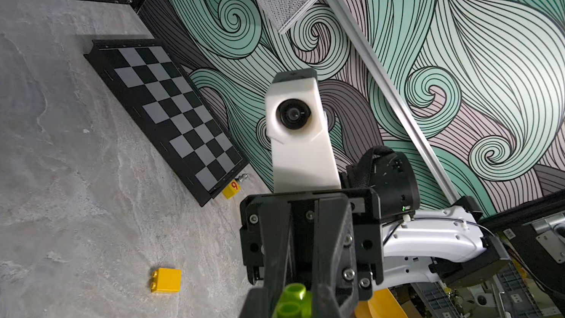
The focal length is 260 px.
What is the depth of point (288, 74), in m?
0.179
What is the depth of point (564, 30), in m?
0.520
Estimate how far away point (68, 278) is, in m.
0.330
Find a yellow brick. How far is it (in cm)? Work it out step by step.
Position in the image: (166, 278)
Opposite edges: (152, 279), (180, 281)
Size in the image = √((180 - 152)² + (281 - 279)²) = 28 px
True size ≈ 4.3 cm
Depth = focal length · true size / size in the image = 260 · 4.3 / 28 = 39.9 cm
